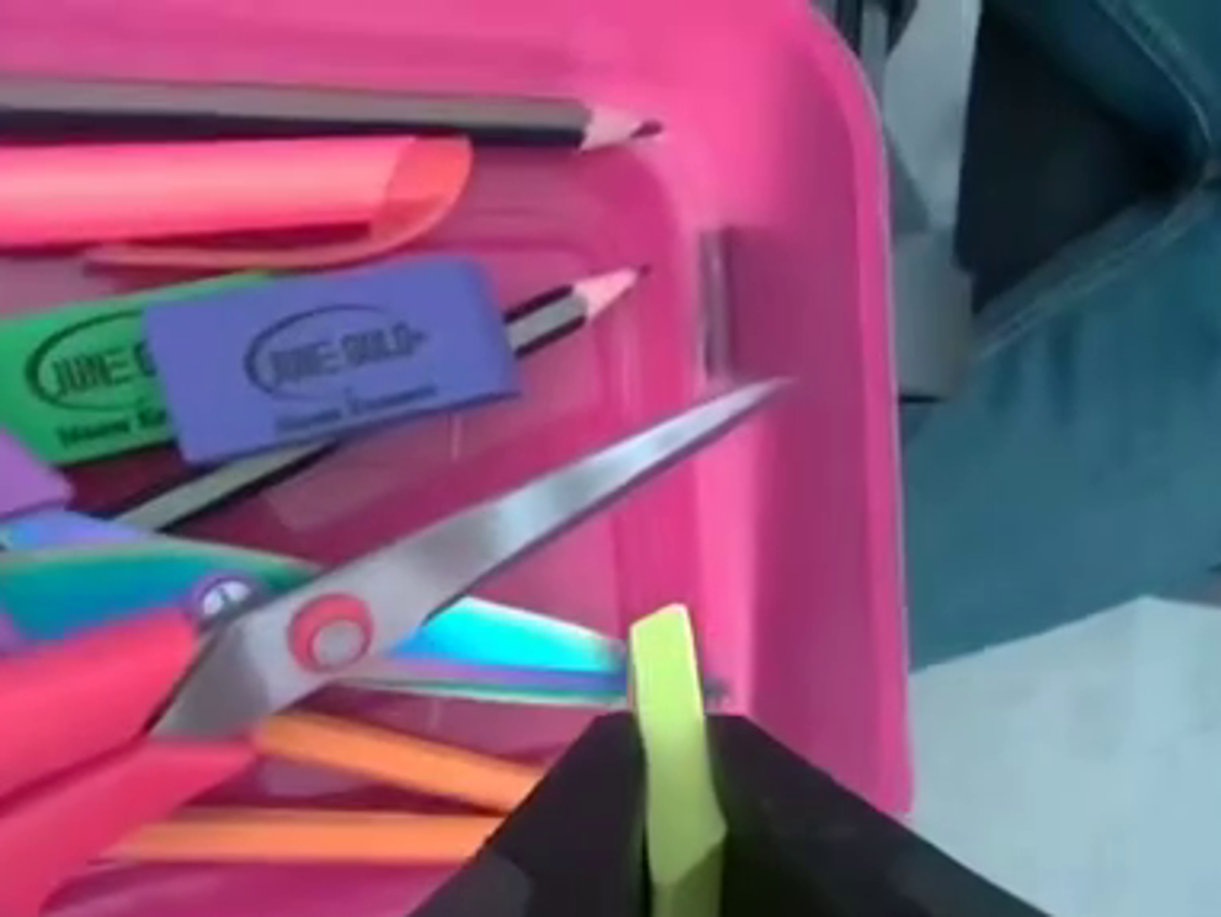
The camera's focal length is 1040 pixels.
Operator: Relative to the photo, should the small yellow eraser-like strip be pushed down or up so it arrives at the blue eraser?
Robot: Up
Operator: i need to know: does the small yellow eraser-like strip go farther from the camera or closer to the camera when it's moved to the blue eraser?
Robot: Farther
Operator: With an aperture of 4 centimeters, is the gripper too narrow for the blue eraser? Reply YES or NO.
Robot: NO
